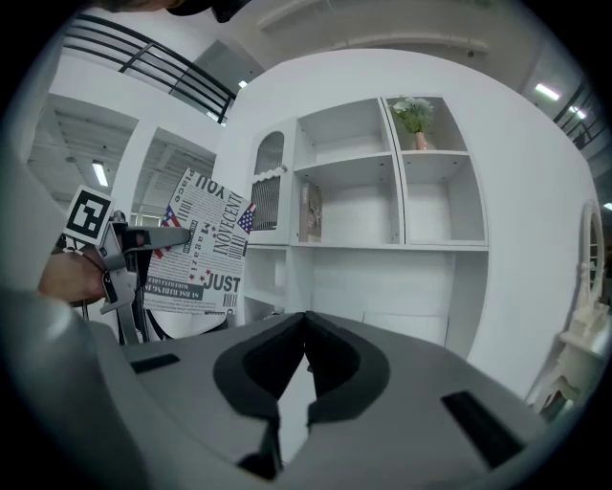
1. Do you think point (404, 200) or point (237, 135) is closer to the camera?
point (404, 200)
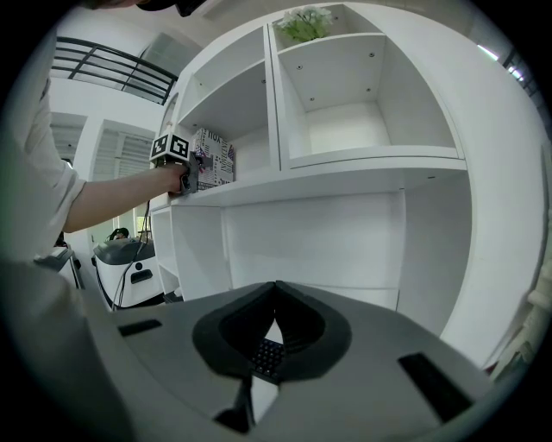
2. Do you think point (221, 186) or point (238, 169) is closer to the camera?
point (221, 186)
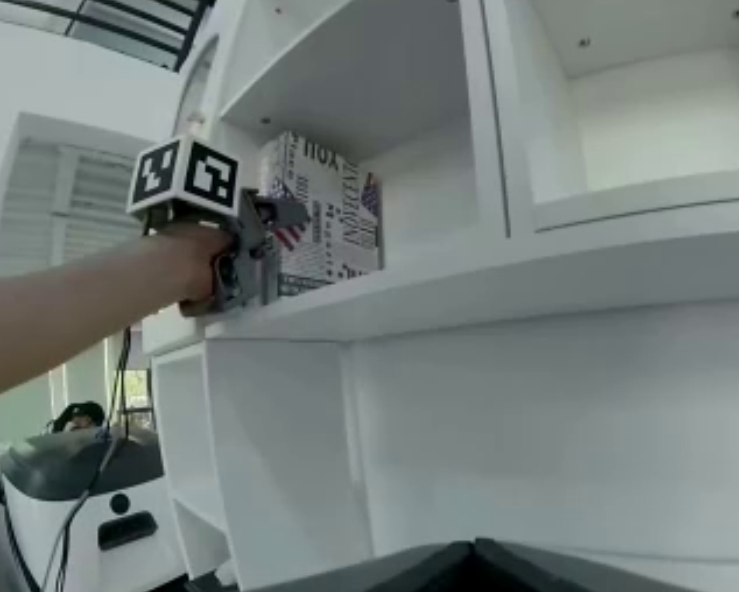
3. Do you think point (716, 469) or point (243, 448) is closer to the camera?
point (716, 469)
